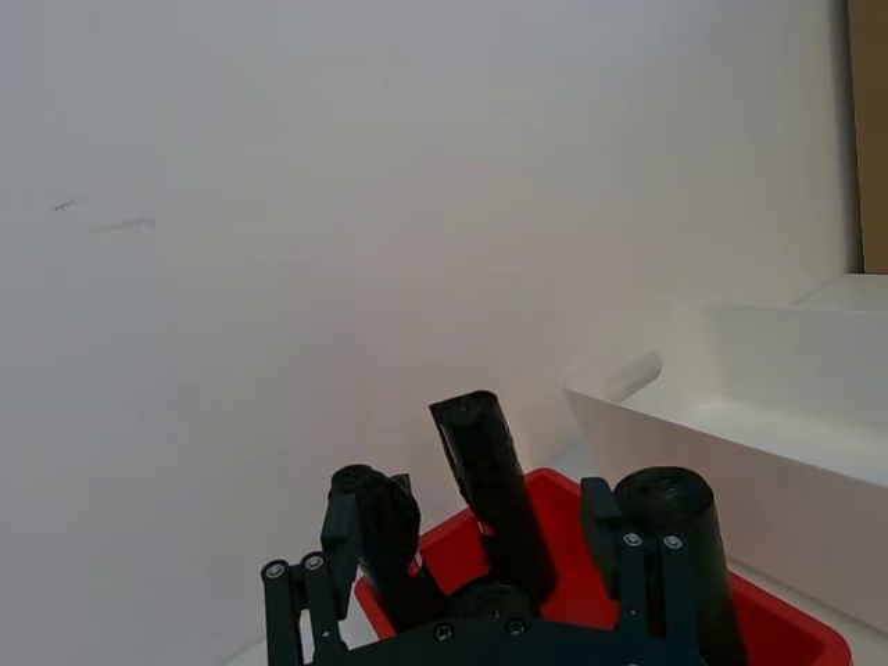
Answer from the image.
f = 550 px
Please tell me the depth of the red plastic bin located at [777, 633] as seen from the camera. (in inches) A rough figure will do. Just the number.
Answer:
11
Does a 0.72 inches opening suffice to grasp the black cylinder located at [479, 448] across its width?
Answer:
No.
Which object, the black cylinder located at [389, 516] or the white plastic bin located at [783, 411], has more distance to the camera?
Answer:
white plastic bin
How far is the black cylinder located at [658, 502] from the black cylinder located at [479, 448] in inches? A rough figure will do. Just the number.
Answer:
6
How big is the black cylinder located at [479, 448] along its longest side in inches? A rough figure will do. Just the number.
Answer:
6
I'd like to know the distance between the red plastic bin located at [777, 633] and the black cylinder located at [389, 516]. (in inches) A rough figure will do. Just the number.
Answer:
9
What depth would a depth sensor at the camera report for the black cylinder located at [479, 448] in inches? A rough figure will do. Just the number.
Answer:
15
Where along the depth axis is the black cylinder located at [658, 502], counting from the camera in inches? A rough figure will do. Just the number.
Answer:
9
